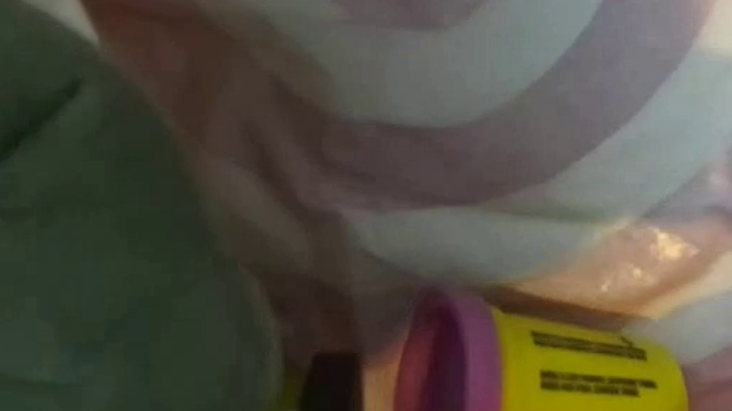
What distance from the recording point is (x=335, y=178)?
0.751 feet

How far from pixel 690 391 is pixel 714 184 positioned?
59 millimetres

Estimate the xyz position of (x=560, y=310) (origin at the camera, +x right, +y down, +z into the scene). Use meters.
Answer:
(0.047, 0.025, 0.245)

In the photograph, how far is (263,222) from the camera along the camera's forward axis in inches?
9.20

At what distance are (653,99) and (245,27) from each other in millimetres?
87

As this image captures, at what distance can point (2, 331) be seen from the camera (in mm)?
93

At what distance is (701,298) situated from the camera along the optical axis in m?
0.244

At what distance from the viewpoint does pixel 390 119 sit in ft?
0.728

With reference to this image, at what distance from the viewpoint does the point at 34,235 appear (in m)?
0.097

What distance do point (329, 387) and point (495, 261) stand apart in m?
0.107

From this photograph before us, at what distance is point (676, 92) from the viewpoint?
0.719ft

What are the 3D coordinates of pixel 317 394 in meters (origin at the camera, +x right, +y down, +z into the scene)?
(-0.006, 0.025, 0.137)

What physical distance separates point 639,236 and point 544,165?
30 mm

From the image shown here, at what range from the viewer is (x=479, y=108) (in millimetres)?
221

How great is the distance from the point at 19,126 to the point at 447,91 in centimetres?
13.0

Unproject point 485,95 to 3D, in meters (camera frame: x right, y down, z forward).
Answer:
(0.026, -0.023, 0.220)

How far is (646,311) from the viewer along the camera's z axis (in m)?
0.245

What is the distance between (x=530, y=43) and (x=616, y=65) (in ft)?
0.063
